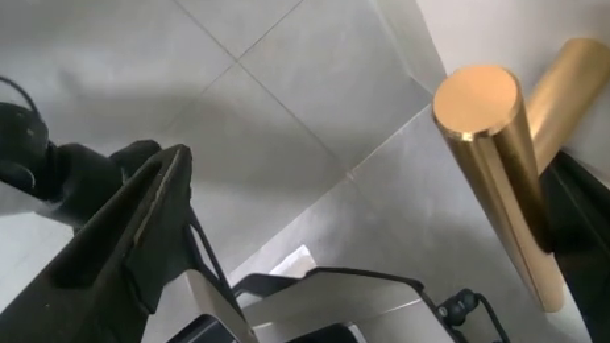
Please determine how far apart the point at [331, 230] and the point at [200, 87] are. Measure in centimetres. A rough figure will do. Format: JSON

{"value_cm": 41}

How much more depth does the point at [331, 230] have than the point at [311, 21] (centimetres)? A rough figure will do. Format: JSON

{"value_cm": 26}

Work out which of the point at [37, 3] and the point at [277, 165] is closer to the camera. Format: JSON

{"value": "point at [37, 3]"}

